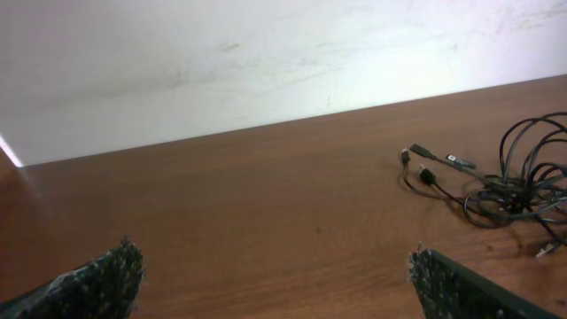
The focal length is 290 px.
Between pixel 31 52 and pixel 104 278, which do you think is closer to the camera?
pixel 104 278

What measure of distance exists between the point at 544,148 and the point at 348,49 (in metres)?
0.360

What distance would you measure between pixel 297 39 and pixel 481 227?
43.6cm

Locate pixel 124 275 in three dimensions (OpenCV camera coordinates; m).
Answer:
(-0.047, 0.034, 0.085)

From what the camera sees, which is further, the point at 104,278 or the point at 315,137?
the point at 315,137

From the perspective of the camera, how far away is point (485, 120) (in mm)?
508

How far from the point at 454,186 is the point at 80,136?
2.338 feet

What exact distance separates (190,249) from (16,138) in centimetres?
55.2

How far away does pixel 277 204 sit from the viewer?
396 millimetres

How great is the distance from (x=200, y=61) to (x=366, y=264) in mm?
473

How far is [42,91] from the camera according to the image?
22.31 inches

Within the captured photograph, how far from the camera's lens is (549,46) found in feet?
1.968

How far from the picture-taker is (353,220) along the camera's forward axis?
1.145 ft

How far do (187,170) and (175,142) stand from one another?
0.144 meters

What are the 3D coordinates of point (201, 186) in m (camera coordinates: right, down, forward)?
(-0.132, 0.043, 0.462)

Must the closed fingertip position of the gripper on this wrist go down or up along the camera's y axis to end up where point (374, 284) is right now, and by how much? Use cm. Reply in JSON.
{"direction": "down", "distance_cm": 8.5}

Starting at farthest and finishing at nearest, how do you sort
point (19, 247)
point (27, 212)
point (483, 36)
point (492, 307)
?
point (483, 36), point (27, 212), point (19, 247), point (492, 307)

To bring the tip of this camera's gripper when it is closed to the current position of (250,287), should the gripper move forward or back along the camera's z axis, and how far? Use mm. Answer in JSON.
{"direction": "forward", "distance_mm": 195}

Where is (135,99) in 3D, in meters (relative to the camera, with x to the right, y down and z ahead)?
(-0.307, -0.124, 0.590)

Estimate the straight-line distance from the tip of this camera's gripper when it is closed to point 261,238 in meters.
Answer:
0.258

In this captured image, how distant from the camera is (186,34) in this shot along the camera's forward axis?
53.6 cm

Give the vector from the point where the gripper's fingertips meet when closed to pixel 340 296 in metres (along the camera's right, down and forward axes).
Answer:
(0.054, 0.094, 0.172)

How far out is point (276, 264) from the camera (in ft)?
1.017

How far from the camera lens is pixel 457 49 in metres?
0.589

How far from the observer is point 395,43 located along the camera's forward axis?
0.574m

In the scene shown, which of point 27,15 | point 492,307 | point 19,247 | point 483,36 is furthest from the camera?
point 483,36

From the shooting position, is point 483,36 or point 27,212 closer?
point 27,212
